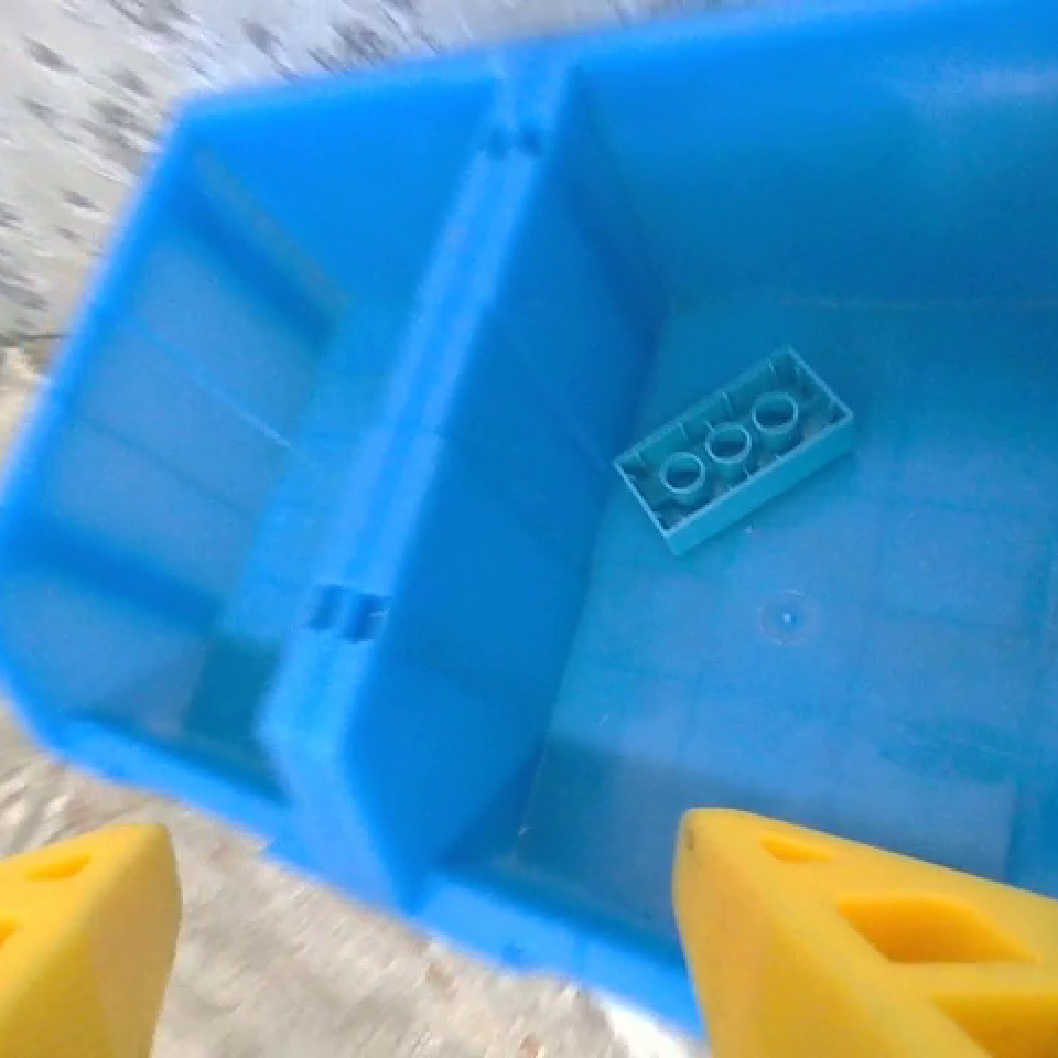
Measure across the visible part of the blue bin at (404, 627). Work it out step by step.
Physical size ≈ 24.5 cm
Edge pixels: (532, 42), (532, 966)
Size in the image = 966 - 42 = 924 px
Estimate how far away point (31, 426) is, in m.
0.285
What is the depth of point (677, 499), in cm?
26.6
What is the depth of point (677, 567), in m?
0.278
